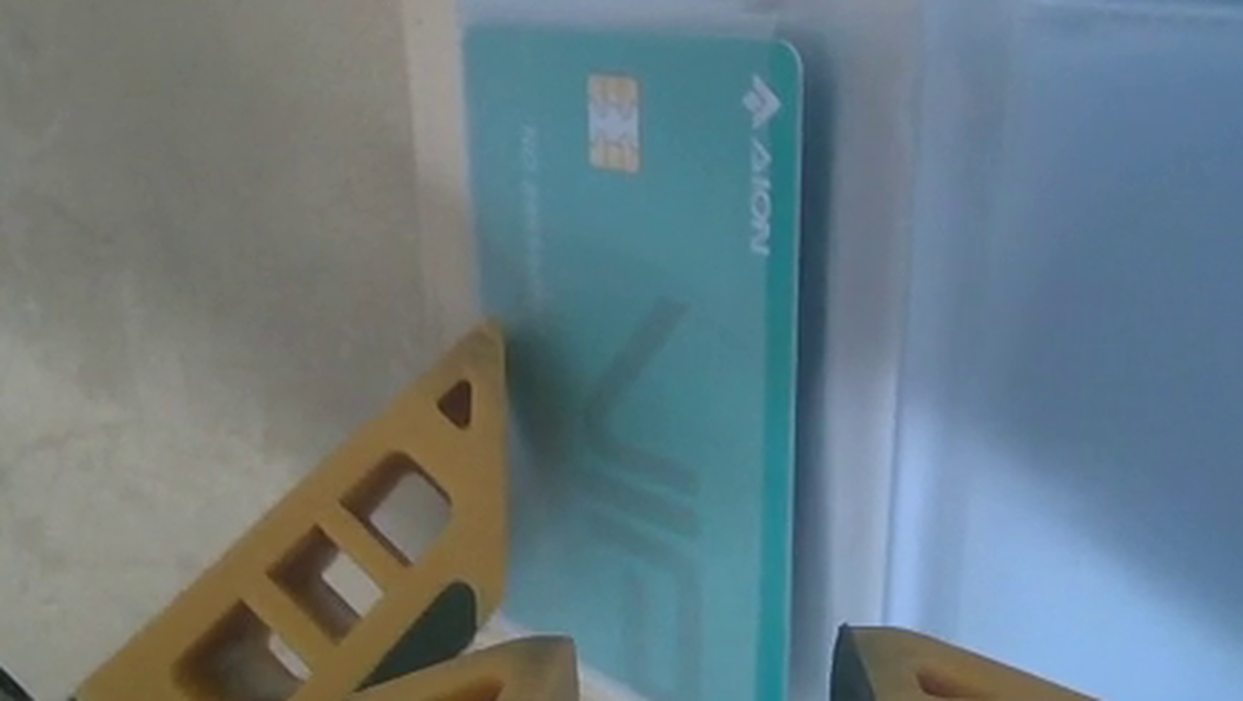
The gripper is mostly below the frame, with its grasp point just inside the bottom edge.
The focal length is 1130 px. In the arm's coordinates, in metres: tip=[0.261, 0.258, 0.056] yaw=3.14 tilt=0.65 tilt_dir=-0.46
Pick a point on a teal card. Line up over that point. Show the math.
Teal card: at (638, 369)
Going straight down, the gripper lands at: (912, 523)
Error right in the image ~ -0.033 m
Error up in the image ~ 0.014 m
Image right, in the arm's axes = (cos(yaw), sin(yaw)) = (cos(3.14), sin(3.14)) = (-1.000, 0.002)
Image up, in the arm's axes = (-sin(yaw), cos(yaw)) = (-0.002, -1.000)
Move = error right * image right + error up * image up = -0.033 * (-1.000, 0.002) + 0.014 * (-0.002, -1.000) = (0.033, -0.014) m
New position = tip + move = (0.261, 0.258) + (0.033, -0.014) = (0.294, 0.244) m
Length of the move = sqrt(0.033**2 + (-0.014)**2) = 0.036 m
Lined up to begin with (within 0.02 m)? 0.036 >= 0.02, so no
